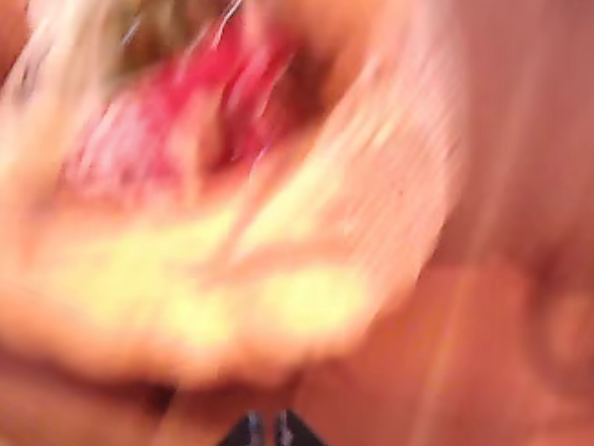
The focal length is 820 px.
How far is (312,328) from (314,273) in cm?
3.3

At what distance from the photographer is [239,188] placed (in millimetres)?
228

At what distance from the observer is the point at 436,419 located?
31.4cm

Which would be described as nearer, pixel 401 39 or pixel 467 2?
pixel 401 39

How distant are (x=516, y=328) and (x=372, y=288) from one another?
81 millimetres

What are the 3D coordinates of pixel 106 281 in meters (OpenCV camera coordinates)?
(-0.058, 0.018, 0.246)

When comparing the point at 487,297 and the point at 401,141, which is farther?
the point at 487,297

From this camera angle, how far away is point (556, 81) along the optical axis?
38.3 centimetres

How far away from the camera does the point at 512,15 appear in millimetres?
404

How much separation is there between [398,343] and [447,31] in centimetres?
16.1

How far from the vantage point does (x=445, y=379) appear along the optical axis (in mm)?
321

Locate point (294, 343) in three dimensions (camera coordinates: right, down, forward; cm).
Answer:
(-0.1, 4.1, 28.2)

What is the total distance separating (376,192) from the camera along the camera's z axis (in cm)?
24.5

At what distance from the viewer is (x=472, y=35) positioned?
40.1cm

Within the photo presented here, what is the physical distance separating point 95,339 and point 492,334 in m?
0.154

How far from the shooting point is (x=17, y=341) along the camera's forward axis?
0.349 meters

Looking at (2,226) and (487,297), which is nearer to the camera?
(2,226)
